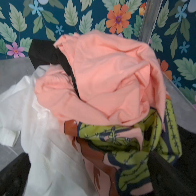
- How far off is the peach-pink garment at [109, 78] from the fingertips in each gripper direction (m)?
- right 0.034 metres, up 0.021 metres and forward 0.103 metres
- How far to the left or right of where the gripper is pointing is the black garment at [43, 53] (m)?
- left 0.086 metres
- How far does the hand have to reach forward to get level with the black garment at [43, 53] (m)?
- 0.186 metres
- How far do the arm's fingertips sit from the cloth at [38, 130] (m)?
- 0.126 metres
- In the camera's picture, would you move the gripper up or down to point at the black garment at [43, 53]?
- up
